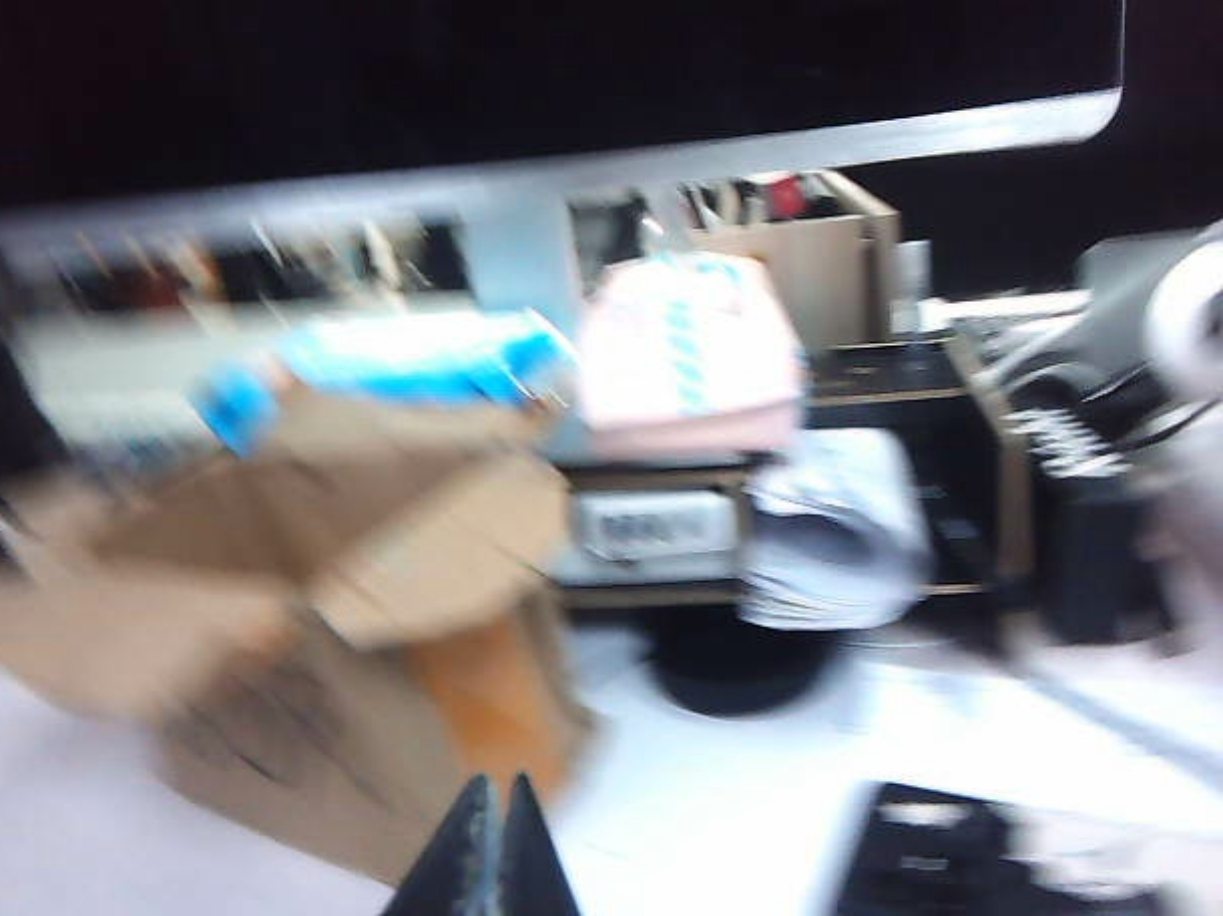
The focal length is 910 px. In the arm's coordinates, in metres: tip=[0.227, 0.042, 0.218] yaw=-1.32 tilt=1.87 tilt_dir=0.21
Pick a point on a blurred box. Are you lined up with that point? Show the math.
Blurred box: at (298, 617)
Where the gripper would land if lowered vertically: below the image
Error right in the image: about -0.101 m
Error up in the image: about 0.191 m
Image right, in the arm's axes = (cos(yaw), sin(yaw)) = (cos(-1.32), sin(-1.32)) = (0.248, -0.969)
Image up, in the arm's axes = (-sin(yaw), cos(yaw)) = (0.969, 0.248)
Move = error right * image right + error up * image up = -0.101 * (0.248, -0.969) + 0.191 * (0.969, 0.248) = (0.160, 0.145) m
New position = tip + move = (0.227, 0.042) + (0.160, 0.145) = (0.387, 0.187) m
Length of the move = sqrt(0.160^2 + 0.145^2) = 0.216 m
Lined up (within 0.02 m)? 0.216 >= 0.02, so no
